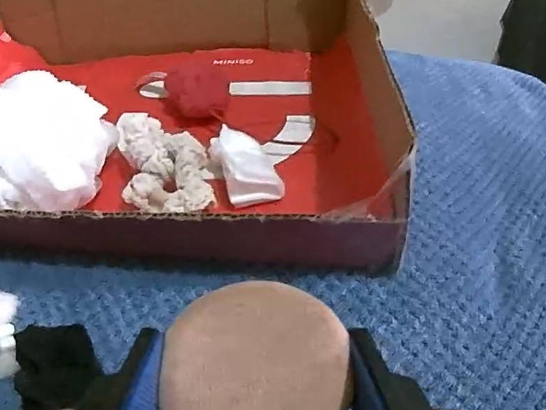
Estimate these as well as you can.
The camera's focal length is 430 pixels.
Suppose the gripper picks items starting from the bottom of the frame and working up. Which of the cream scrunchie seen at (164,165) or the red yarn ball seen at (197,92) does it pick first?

The cream scrunchie.

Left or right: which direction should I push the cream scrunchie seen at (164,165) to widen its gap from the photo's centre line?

Left.

